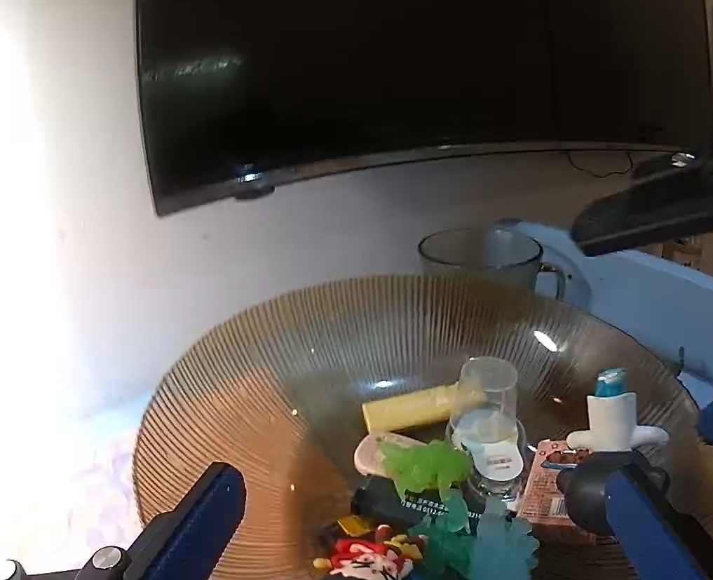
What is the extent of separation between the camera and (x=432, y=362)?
11.74 inches

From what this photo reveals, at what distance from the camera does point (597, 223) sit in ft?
0.320

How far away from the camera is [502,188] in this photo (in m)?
0.498

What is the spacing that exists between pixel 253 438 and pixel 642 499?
0.205 metres

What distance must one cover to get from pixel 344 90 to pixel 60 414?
13.73 inches

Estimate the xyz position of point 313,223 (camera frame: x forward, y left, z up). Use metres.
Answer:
(0.395, 0.041, 0.061)

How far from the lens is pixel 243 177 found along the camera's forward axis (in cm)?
24.6

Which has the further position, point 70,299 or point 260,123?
point 70,299

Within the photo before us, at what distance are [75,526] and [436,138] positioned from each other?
36.5 cm

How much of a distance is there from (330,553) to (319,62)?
0.277 metres

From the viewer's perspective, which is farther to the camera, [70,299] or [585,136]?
[585,136]

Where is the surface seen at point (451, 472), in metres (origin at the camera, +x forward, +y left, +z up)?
(0.195, -0.046, -0.090)

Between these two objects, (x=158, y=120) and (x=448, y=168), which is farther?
(x=448, y=168)

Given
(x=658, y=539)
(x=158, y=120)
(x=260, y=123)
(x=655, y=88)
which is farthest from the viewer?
(x=655, y=88)

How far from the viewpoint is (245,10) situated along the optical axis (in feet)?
0.695

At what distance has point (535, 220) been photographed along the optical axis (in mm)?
544

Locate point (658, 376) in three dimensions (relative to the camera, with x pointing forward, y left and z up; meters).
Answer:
(0.189, -0.163, -0.044)

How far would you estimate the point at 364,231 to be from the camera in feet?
1.396

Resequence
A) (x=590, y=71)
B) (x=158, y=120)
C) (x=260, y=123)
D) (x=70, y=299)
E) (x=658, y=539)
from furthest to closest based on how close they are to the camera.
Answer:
(x=590, y=71)
(x=70, y=299)
(x=260, y=123)
(x=158, y=120)
(x=658, y=539)

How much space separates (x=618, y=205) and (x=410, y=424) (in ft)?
0.638

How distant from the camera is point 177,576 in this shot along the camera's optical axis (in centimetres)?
6.6

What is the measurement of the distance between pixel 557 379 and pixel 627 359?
0.175ft

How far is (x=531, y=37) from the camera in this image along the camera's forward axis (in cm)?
32.3
